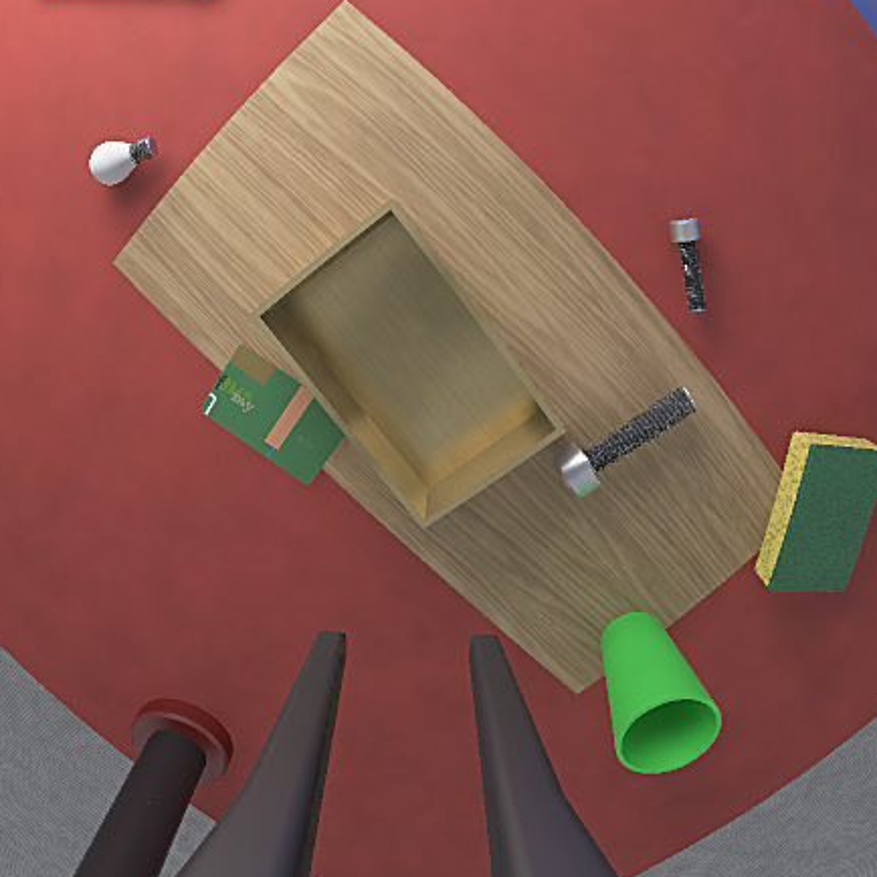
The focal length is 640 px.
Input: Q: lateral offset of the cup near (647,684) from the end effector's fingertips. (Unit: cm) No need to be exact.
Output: 14 centimetres to the right.
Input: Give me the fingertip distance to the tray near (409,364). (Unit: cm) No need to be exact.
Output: The tray near (409,364) is 28 centimetres away.
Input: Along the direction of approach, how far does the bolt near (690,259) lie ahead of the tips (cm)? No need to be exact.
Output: Roughly 26 centimetres.
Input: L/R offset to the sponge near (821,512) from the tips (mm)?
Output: Should be 272 millimetres to the right.
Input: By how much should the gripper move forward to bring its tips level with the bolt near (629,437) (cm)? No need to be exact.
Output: Around 26 centimetres forward.
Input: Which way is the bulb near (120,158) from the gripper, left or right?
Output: The answer is left.
